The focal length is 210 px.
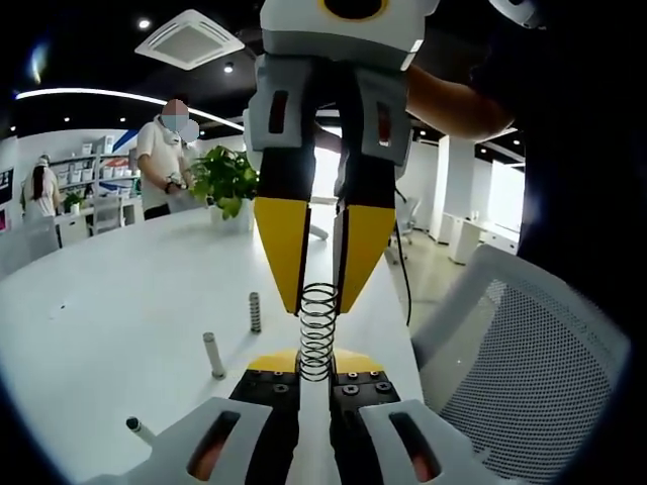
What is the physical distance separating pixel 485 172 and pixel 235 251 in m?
5.49

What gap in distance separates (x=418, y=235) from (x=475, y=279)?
4968 mm

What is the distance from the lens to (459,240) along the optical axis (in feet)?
9.92

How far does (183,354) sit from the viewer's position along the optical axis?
0.20 meters

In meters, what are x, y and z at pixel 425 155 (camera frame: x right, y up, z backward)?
(2.614, 2.354, -4.397)

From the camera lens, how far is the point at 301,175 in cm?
8.0

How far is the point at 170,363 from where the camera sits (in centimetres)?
17.7

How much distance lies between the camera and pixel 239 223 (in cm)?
72.1

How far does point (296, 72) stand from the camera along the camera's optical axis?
78 millimetres

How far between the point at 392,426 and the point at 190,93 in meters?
4.97

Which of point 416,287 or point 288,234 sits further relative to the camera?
point 416,287

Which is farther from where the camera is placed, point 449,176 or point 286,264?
point 449,176

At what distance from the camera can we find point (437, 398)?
0.18 m

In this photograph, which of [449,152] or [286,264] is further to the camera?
[449,152]

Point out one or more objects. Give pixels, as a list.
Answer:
- mesh chair (527, 332)

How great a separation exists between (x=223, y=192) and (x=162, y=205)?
784 millimetres

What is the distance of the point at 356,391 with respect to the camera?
0.06 metres

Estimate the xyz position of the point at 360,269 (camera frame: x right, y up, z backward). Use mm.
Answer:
(17, -7, -85)
